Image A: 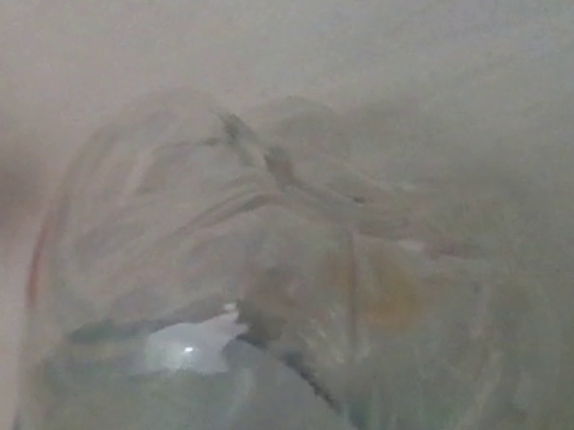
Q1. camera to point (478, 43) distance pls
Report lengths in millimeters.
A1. About 104mm

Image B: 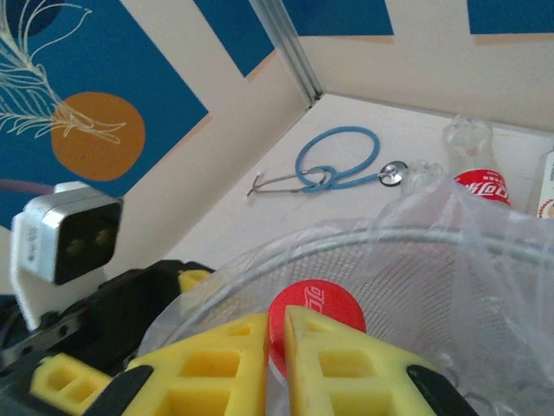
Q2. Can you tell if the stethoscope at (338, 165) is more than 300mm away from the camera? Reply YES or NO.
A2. YES

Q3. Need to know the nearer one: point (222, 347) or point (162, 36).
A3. Point (222, 347)

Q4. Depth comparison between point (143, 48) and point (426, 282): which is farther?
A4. Point (143, 48)

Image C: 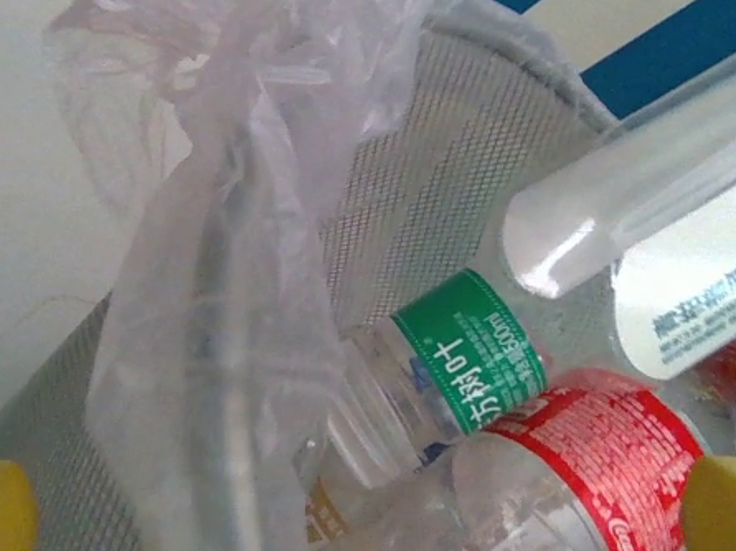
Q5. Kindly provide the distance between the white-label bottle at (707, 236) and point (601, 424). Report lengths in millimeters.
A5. About 58mm

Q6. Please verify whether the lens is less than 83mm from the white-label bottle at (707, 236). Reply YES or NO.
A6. NO

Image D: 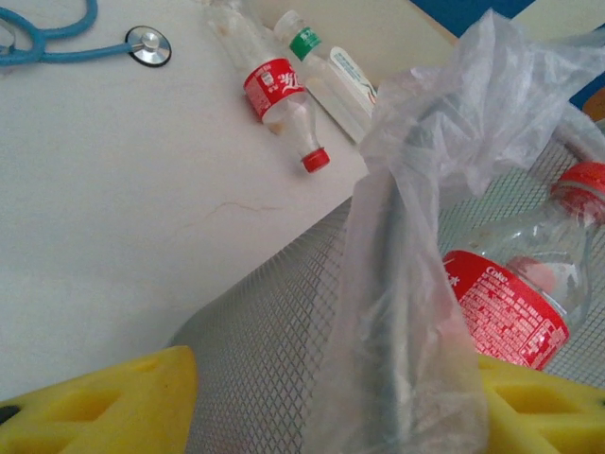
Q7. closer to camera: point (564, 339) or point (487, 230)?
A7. Point (564, 339)

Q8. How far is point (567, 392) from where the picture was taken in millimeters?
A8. About 66mm

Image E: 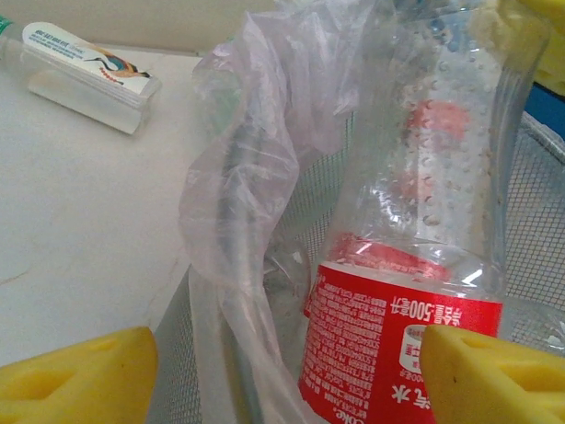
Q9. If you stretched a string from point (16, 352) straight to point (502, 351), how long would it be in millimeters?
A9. About 320mm

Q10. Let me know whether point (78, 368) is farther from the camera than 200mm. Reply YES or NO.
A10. NO

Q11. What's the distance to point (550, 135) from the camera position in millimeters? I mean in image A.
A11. About 101mm

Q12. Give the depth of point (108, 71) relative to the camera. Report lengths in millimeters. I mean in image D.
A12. About 361mm

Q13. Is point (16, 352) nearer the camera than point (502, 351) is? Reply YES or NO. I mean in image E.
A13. NO

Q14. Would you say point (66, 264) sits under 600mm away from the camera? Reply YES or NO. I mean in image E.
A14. YES

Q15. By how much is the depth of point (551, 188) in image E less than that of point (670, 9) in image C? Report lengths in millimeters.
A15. 431mm

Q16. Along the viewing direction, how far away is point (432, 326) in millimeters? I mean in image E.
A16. About 88mm

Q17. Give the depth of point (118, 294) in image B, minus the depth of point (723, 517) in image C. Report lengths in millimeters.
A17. 119mm

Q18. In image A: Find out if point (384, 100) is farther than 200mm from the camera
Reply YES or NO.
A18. NO

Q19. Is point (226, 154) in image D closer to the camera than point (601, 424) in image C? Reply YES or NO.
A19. NO

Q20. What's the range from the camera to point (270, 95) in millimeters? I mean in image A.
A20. About 120mm

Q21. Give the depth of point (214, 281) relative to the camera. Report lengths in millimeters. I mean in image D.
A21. About 347mm

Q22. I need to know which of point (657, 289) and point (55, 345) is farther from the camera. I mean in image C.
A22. Point (55, 345)

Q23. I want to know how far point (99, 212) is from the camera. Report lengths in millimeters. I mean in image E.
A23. About 350mm

